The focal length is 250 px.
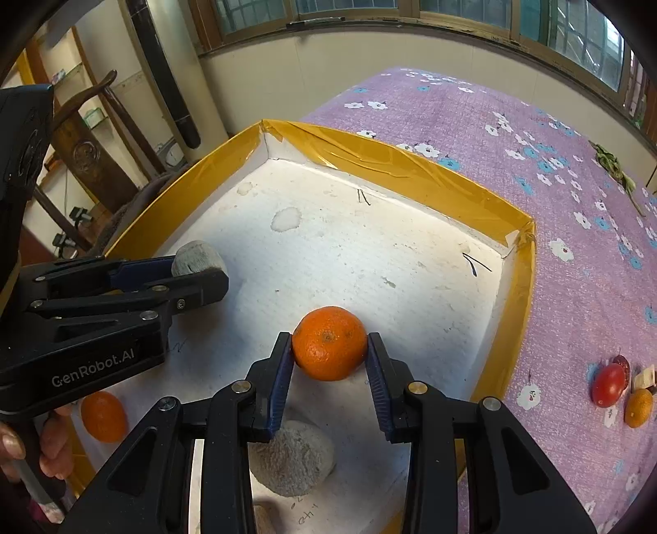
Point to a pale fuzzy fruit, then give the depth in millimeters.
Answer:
(291, 456), 81 millimeters

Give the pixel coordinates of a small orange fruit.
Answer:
(638, 406)

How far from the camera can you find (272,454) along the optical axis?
82mm

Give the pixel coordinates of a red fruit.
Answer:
(609, 384)

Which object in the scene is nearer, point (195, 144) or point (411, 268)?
point (411, 268)

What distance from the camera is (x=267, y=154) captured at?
0.697 ft

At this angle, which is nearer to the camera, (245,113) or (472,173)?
(472,173)

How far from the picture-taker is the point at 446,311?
134 millimetres

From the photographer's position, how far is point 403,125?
24.7 cm

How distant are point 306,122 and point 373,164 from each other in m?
0.16

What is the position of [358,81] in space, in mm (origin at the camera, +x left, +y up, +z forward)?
(-159, 952, 976)

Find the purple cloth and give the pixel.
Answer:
(554, 172)

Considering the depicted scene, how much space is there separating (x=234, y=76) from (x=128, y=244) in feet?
5.56

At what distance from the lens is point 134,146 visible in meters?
1.13

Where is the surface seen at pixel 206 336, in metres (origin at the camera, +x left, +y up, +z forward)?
(0.073, -0.038, 0.138)

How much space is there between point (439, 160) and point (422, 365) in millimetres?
190

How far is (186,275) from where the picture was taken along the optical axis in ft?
0.38

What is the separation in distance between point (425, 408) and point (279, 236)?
14.0 centimetres

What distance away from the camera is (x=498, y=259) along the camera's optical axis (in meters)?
0.15

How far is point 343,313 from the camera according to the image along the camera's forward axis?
0.366 feet

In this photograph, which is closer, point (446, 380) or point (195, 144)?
point (446, 380)
